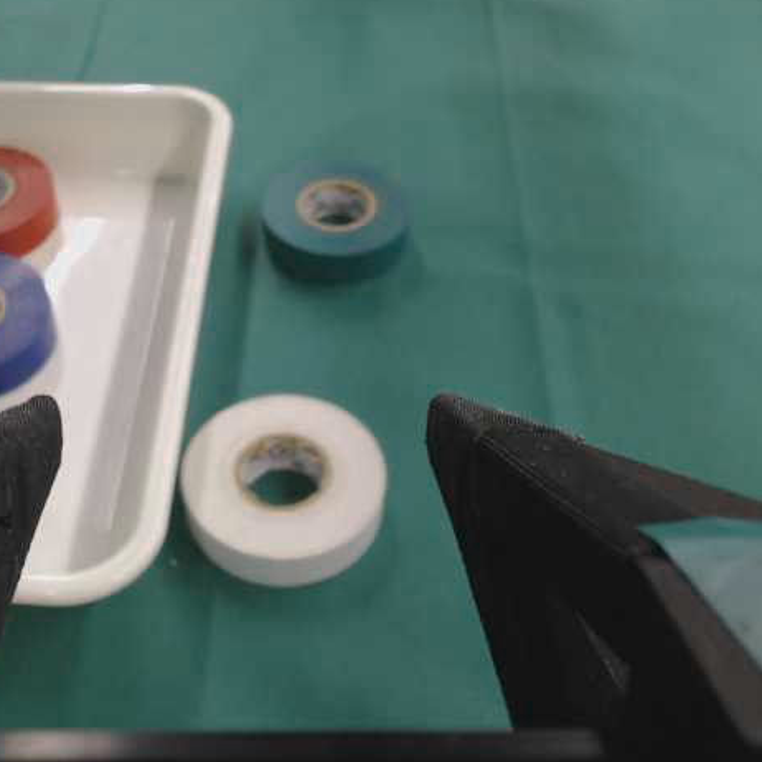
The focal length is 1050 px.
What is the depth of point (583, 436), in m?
0.421
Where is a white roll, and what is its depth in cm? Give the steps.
Location: (302, 541)
Edges: (182, 490), (385, 490)
Size in pixels = 385 - 182 = 203 px
Real size ≈ 7.4 cm
Depth = focal length · real size / size in pixels = 1050 · 7.4 / 203 = 38.3 cm
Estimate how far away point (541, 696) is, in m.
0.125
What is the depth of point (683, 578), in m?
0.092
